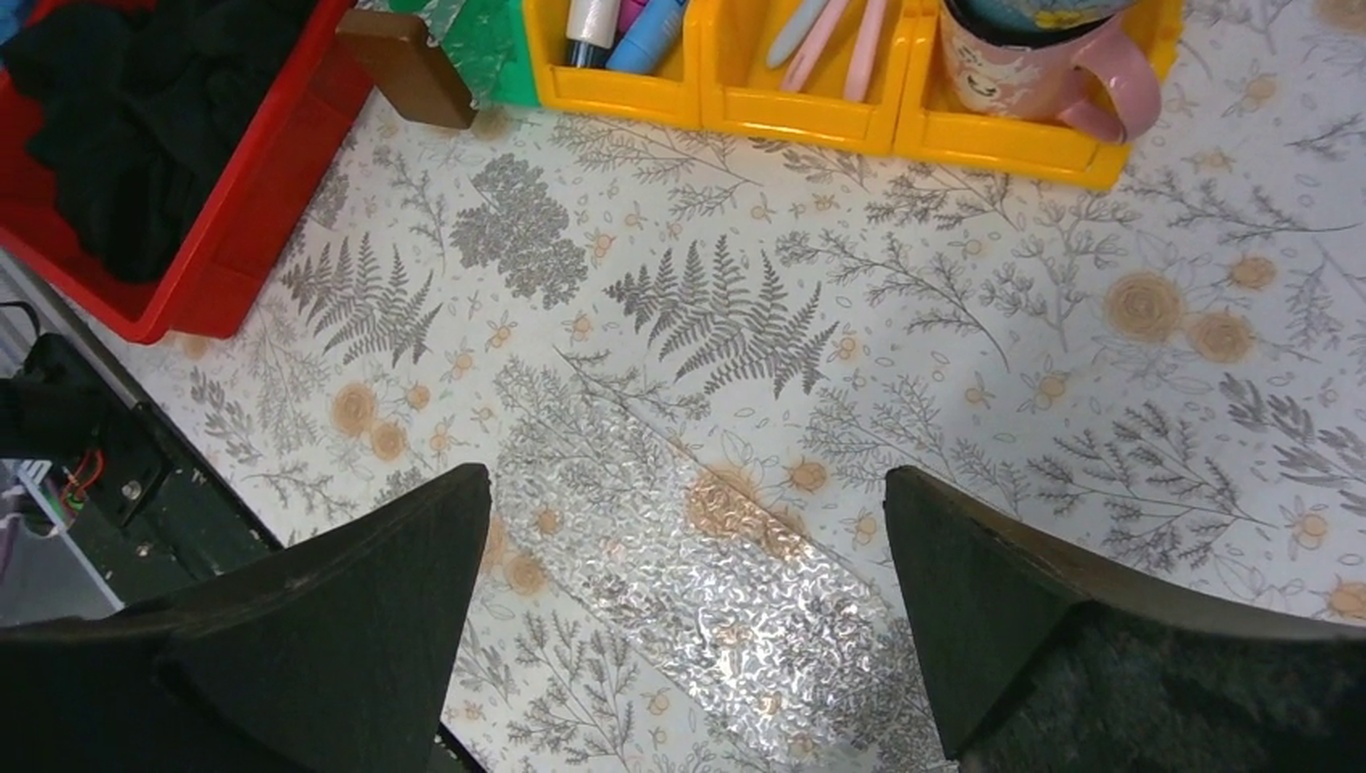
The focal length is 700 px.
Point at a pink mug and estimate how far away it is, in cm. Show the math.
Position in the image: (1017, 81)
Opposite edges: (946, 63), (1158, 84)
Size in the image = √((1158 - 946)² + (84 - 63)²) = 213 px
Real size ≈ 10.0 cm
Distance = focal length × real size / size in the image = 700 × 10.0 / 213 = 32.9 cm
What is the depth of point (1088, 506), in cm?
38.3
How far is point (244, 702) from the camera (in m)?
0.068
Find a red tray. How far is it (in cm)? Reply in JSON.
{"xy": [202, 297], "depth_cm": 51.8}
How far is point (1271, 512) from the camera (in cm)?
36.0
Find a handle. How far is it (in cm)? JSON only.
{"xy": [1112, 57], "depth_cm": 30.3}
